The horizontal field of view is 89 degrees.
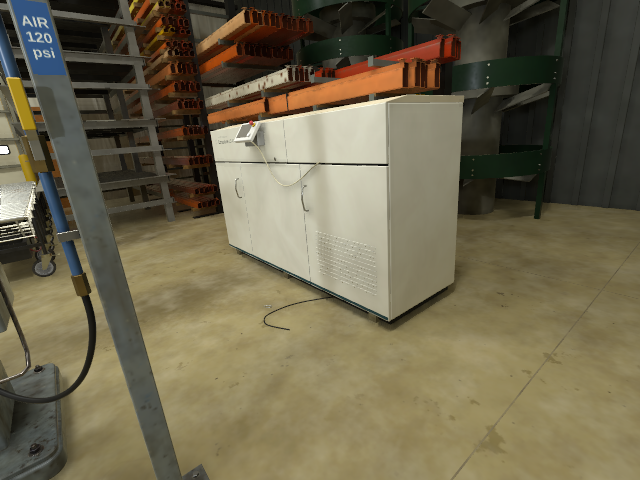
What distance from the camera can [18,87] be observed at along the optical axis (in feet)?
1.893

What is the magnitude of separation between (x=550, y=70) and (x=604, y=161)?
1.457 metres

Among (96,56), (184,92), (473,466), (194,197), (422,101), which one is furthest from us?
(194,197)

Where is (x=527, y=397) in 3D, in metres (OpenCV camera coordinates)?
(0.841, 0.638, 1.323)

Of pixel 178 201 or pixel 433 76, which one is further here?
pixel 178 201

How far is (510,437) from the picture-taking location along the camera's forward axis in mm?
1161

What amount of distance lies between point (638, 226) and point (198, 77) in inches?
218.93

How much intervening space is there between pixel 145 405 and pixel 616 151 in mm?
4930

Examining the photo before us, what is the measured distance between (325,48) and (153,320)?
4041 millimetres

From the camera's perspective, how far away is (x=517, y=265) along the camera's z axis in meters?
2.532

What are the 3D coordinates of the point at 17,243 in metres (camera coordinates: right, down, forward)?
(-2.741, 0.032, 2.958)

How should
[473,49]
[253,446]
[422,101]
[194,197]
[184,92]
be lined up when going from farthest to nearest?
[194,197]
[184,92]
[473,49]
[422,101]
[253,446]

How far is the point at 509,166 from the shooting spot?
3.329 metres

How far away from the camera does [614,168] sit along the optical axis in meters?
3.717

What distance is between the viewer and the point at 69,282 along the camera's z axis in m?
2.925

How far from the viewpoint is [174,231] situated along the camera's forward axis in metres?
4.416

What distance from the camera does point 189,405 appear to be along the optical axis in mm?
1422

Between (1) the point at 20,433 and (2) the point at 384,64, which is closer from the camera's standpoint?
(1) the point at 20,433

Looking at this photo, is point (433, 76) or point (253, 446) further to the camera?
point (433, 76)

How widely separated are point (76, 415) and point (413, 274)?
1742 millimetres

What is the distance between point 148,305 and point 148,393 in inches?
67.74

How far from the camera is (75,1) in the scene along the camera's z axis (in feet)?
13.906

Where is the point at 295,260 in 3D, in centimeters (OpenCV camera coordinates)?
(-18.0, 15.1, 239.7)
